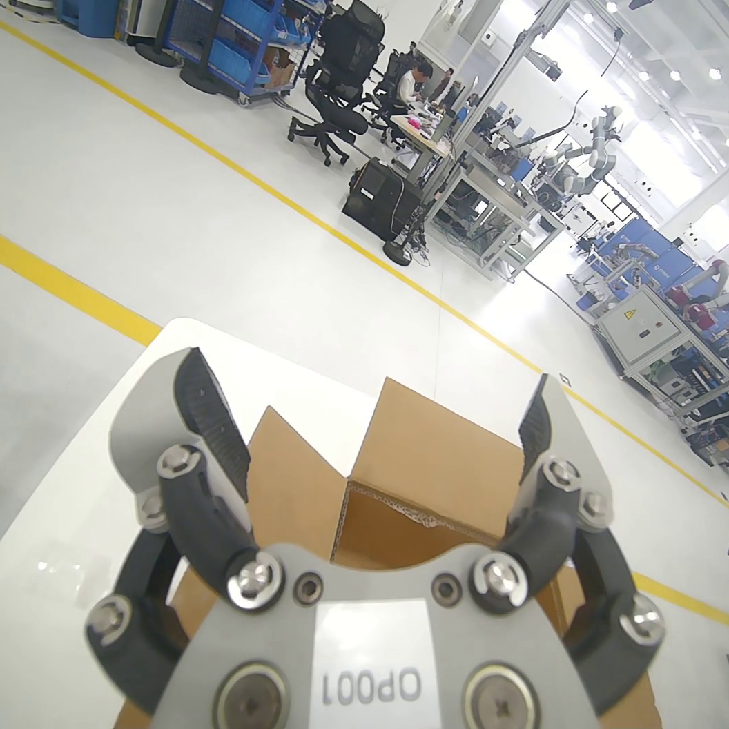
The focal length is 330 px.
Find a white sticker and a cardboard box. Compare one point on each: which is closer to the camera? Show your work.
White sticker: pixel (375, 674), depth ≈ 5.8 cm
Cardboard box: pixel (433, 482), depth ≈ 36.6 cm
Comparison: 5.8 < 36.6
Closer to the camera: white sticker
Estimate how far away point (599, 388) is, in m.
3.51
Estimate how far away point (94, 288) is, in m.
1.20
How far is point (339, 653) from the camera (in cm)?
6.1
